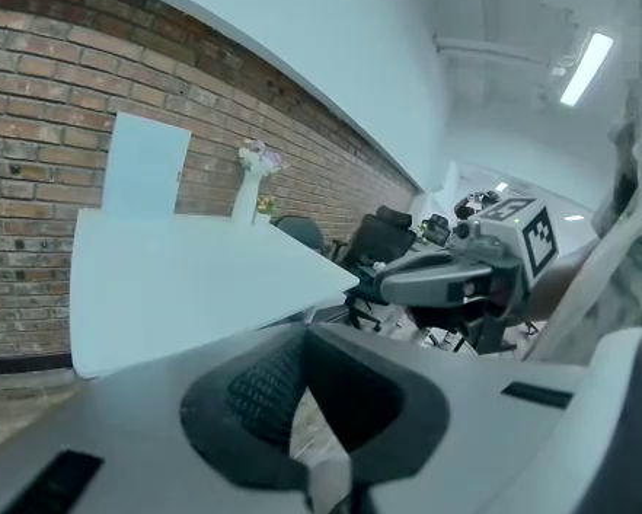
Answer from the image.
Where in the image do you see a panel, and how far from the camera (in feet)? It may not be in the frame, in which case answer "unknown".

(147, 172), 1.8 ft

What's the range from the camera to the surface at (344, 207)? Tell me briefly.

The depth is 5.7 ft.

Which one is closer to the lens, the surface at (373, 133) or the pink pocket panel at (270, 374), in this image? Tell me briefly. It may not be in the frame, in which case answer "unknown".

unknown

